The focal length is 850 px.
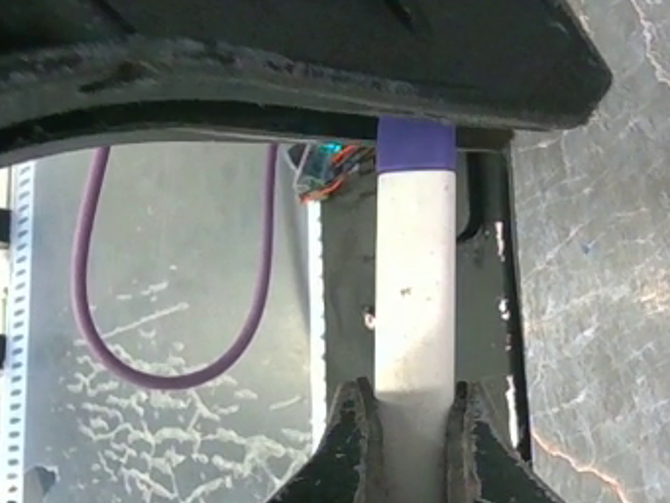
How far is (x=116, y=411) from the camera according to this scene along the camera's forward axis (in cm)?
58.4

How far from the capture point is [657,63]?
33.0 cm

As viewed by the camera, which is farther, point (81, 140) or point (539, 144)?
point (539, 144)

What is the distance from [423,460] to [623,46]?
0.940 ft

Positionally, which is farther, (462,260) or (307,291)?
(307,291)

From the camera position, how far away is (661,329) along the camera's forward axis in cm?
31.1

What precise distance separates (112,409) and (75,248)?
0.413ft

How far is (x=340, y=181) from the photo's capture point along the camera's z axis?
0.447m

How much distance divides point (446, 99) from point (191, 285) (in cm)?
43.4

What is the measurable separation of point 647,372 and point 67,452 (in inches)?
17.79

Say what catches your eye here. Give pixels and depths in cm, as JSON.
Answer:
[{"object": "white pen barrel", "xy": [417, 293], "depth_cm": 13.1}]

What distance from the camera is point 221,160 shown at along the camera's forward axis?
541 mm

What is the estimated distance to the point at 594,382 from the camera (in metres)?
0.329

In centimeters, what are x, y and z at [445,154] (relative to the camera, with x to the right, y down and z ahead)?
(1.8, -1.5, 13.4)

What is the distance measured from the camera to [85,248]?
2.113 ft

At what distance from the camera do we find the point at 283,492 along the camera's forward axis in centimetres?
9.3

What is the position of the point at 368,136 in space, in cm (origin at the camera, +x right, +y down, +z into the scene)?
(0.6, -1.9, 14.6)
